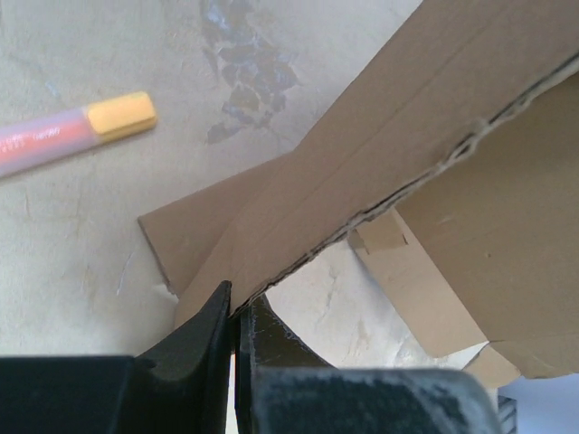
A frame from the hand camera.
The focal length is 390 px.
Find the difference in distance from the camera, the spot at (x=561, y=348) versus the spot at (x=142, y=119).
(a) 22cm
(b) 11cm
(b)
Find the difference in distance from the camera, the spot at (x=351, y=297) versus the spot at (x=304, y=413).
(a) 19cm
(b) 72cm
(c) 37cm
(c)
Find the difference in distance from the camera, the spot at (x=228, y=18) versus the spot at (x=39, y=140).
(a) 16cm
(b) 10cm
(b)
